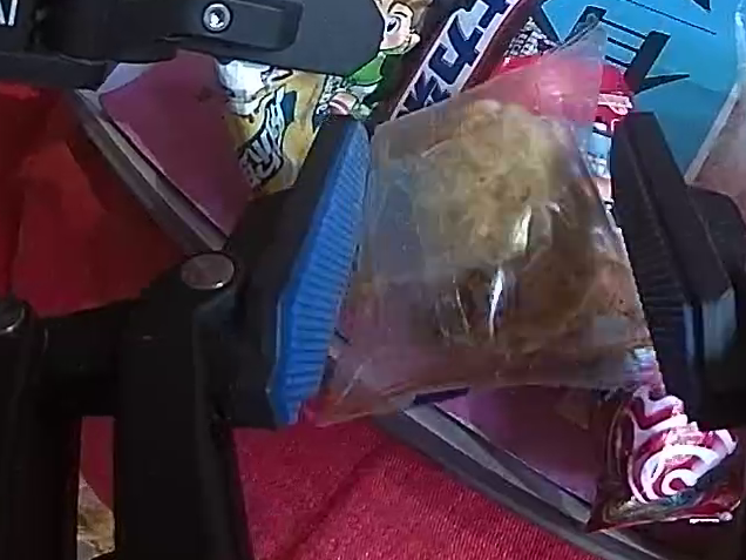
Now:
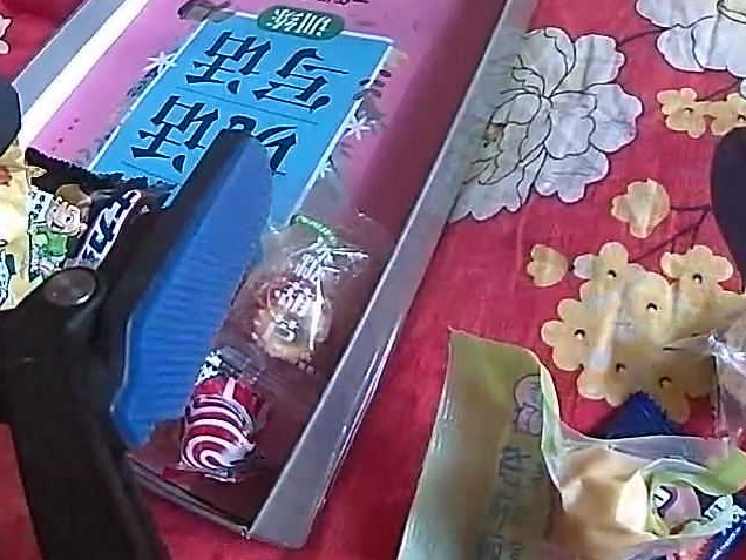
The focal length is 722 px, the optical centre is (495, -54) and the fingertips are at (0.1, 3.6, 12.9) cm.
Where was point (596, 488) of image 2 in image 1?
out of view
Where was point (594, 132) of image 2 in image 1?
out of view
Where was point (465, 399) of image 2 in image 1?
out of view
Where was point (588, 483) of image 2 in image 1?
out of view
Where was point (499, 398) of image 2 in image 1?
out of view
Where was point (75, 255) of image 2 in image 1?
[403, 90]
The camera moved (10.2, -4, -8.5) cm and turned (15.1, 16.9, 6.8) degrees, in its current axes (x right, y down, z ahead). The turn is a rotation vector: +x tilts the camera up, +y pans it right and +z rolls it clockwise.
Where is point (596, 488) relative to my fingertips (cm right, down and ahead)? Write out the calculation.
Same point in image 1: out of view, so can't triangulate
Depth ≈ 13.7 cm
Right of the camera ≈ 2.4 cm
Down from the camera ≈ 13.1 cm
From the fingertips = (right, down, depth) - fingertips = (2.4, 13.1, 13.7) - (0.1, 3.6, 12.9) = (2.3, 9.5, 0.8) cm
Between the fingers? no
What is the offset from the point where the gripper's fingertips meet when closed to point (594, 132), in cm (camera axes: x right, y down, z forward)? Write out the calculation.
Same point in image 1: out of view, so can't triangulate
Depth ≈ 28.0 cm
Right of the camera ≈ 3.9 cm
Down from the camera ≈ 7.4 cm
From the fingertips = (right, down, depth) - fingertips = (3.9, 7.4, 28.0) - (0.1, 3.6, 12.9) = (3.8, 3.8, 15.1) cm
Between the fingers? no
